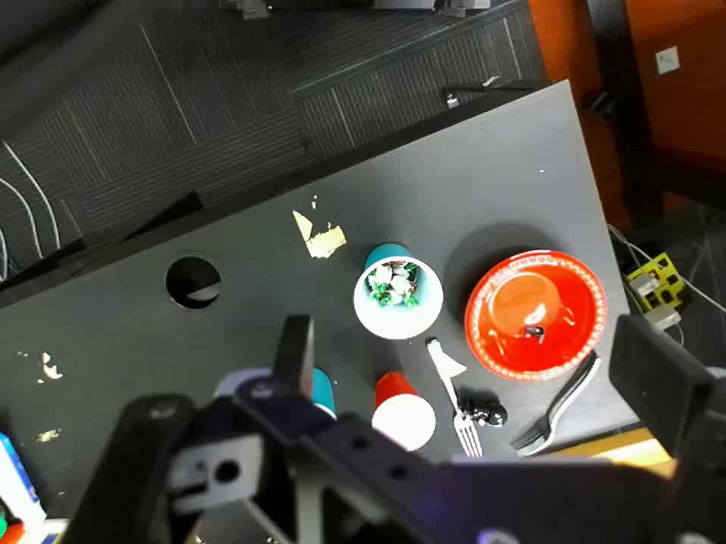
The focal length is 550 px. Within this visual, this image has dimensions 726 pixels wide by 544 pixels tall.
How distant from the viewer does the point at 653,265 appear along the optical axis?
4.946 ft

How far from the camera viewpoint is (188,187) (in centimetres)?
139.2

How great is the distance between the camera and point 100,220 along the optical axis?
4.594ft

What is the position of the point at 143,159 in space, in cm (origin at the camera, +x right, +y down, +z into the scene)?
(-54.1, -27.9, 136.2)

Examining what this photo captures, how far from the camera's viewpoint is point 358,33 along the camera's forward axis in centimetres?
130.6

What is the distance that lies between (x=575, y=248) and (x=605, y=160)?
0.83 m

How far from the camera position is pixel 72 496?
0.83m

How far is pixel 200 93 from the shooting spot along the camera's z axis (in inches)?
52.08

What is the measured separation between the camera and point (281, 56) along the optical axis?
1.31 metres

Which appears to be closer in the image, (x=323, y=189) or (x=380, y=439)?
(x=380, y=439)

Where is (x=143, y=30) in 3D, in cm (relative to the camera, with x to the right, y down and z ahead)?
(-50.4, -55.4, 127.0)

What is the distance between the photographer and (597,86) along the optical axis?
54.69 inches

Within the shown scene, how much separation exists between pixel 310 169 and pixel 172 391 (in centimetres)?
36.7

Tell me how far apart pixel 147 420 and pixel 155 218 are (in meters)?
1.26

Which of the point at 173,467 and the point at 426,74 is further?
the point at 426,74

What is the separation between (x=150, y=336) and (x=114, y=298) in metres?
0.07

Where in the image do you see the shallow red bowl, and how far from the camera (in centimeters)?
(578, 306), 73.4 centimeters

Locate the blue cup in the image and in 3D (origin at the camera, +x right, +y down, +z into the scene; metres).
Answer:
(398,323), at (0.042, 0.061, 0.666)

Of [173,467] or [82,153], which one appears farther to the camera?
[82,153]
